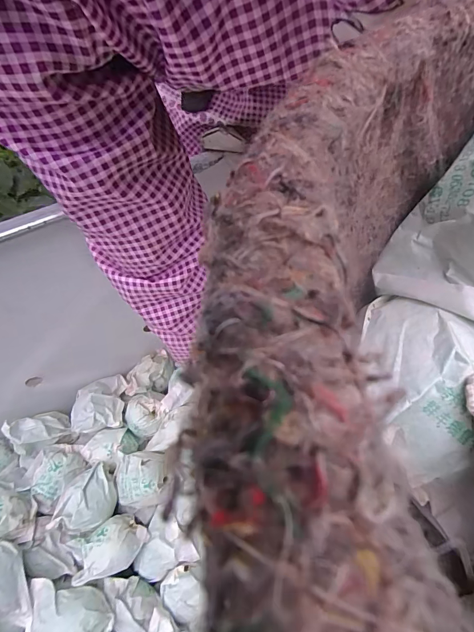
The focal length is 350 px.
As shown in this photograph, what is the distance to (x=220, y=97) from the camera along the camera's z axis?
0.47 metres

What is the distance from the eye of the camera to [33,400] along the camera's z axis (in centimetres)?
76.4

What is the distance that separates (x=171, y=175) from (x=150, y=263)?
0.240 feet

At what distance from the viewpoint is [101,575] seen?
0.55 metres

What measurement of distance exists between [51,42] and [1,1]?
21mm

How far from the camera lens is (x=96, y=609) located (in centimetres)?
52.5

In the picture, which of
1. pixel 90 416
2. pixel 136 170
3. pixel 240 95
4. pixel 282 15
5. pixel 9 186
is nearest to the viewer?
pixel 282 15

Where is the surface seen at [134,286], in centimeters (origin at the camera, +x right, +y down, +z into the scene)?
(-9.4, -2.6, 32.8)

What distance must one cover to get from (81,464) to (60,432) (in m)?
0.09

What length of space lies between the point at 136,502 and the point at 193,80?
623mm

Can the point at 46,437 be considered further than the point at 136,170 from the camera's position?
Yes

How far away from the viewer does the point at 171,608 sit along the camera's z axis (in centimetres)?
55.3

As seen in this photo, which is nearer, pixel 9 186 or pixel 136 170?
pixel 136 170

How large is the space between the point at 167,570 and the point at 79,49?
2.273ft

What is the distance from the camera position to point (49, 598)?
0.53m

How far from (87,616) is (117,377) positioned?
0.39 metres

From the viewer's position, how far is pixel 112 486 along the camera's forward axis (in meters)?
0.62

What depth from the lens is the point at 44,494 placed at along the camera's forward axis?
0.62 meters

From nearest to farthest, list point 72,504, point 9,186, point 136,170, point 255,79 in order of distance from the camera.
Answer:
1. point 255,79
2. point 136,170
3. point 72,504
4. point 9,186

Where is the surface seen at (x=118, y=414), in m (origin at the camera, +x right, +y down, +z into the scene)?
(-0.229, 0.195, 0.682)

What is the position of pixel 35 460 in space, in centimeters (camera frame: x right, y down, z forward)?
(-37.9, 27.4, 66.2)

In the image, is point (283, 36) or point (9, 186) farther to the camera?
point (9, 186)

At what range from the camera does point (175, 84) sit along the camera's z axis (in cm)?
22.1
